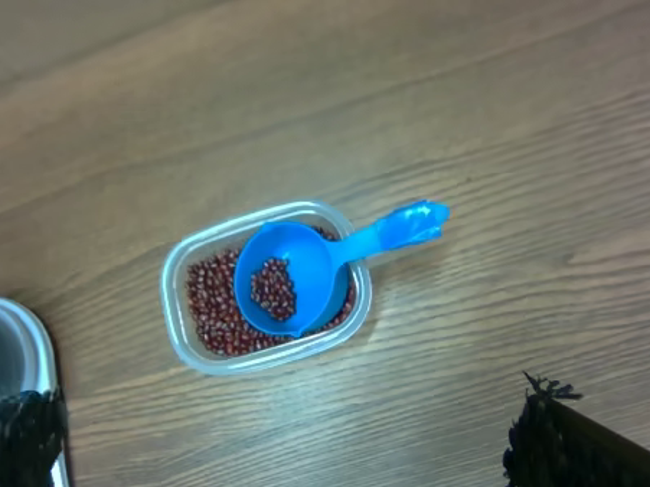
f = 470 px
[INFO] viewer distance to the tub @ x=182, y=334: 359 mm
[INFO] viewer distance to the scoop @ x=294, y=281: 401 mm
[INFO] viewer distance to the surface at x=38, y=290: 455 mm
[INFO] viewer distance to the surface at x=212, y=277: 397 mm
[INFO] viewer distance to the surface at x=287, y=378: 408 mm
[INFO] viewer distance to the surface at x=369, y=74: 468 mm
